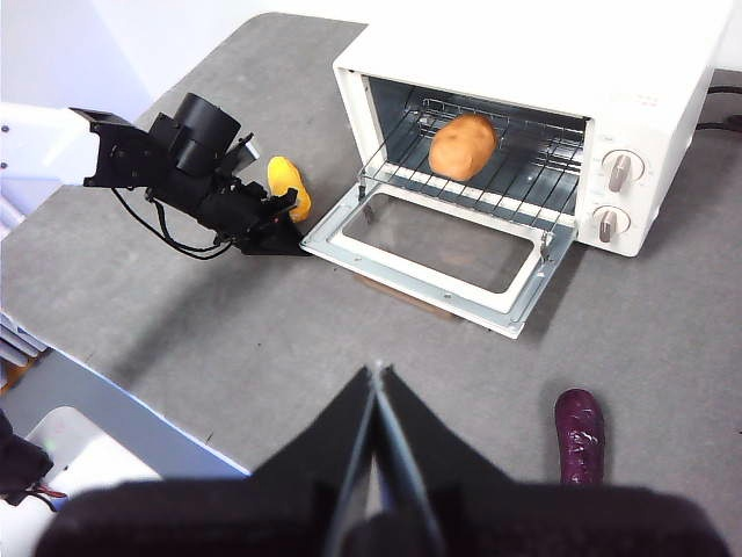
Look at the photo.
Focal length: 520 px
Numbering them 1 and 2 from the left in this photo, which gets number 1, the orange-brown potato at (462,147) or the dark purple vegetable at (577,417)?
a. the dark purple vegetable
b. the orange-brown potato
Answer: b. the orange-brown potato
If the arms must not cross, with one working from the image's left and the other from its right, which object goes to the right arm, the orange-brown potato at (462,147) or the dark purple vegetable at (577,417)?
a. the orange-brown potato
b. the dark purple vegetable
Answer: b. the dark purple vegetable
If a level laser beam moves upward across the image from its bottom, which of the orange-brown potato at (462,147) or the dark purple vegetable at (577,417) does it cross first?
a. the orange-brown potato
b. the dark purple vegetable
Answer: b. the dark purple vegetable
